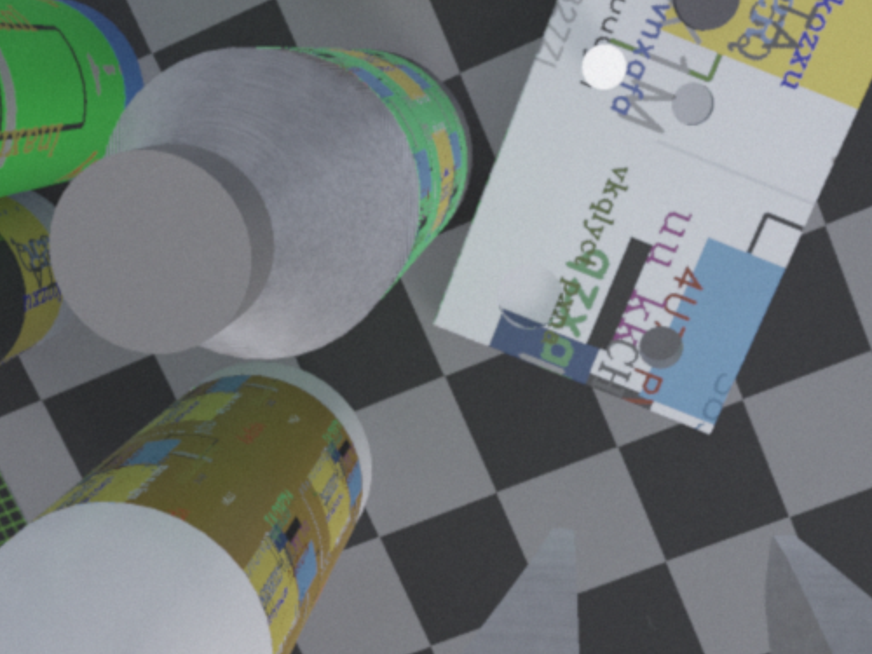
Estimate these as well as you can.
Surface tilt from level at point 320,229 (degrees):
65
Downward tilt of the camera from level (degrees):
75
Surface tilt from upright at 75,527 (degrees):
0
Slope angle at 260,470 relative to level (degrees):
90
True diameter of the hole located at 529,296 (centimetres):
2
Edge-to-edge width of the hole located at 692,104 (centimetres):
1
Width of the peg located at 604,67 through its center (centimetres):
1
